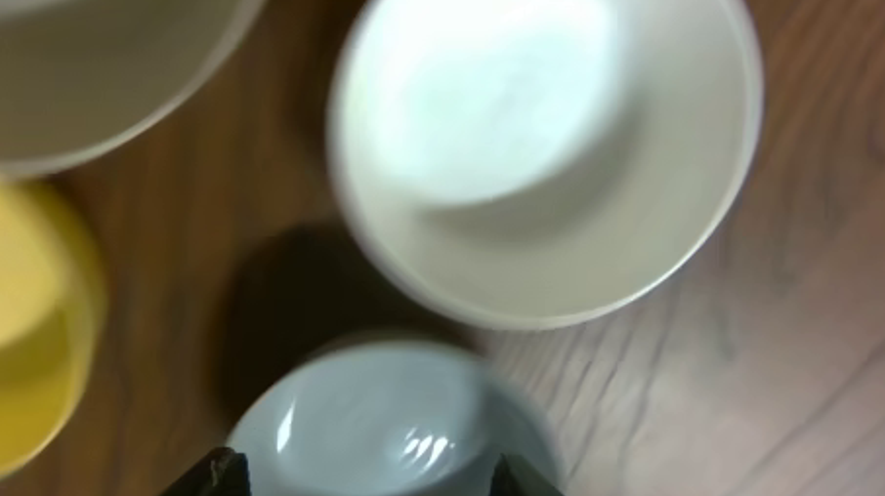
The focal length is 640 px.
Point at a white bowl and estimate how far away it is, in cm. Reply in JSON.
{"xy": [547, 106], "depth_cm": 22.2}
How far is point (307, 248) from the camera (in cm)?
23.8
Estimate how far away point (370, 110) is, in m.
0.203
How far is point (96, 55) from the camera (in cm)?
21.8
